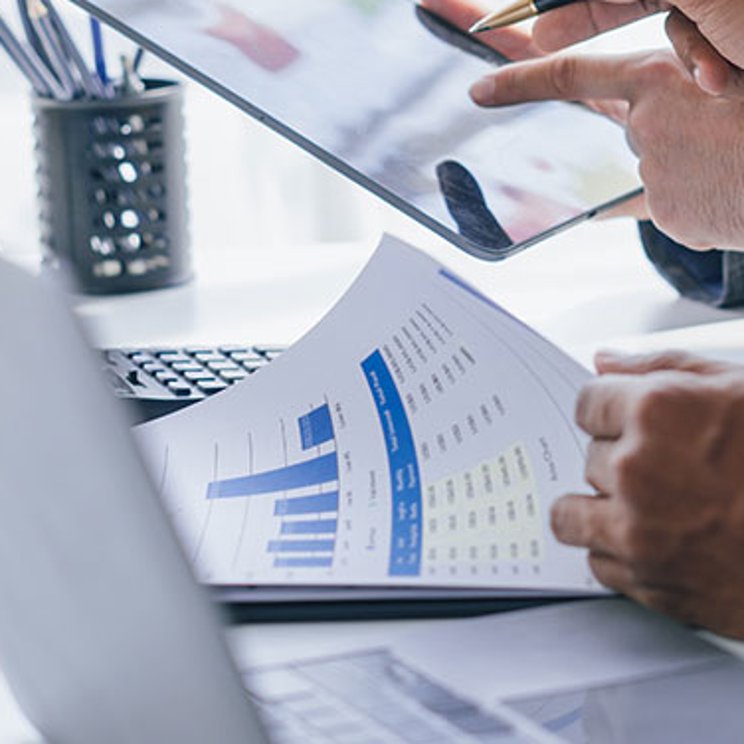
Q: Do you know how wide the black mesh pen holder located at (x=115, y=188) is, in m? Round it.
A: roughly 0.07 metres
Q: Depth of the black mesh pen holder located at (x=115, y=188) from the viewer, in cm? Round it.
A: roughly 117 centimetres
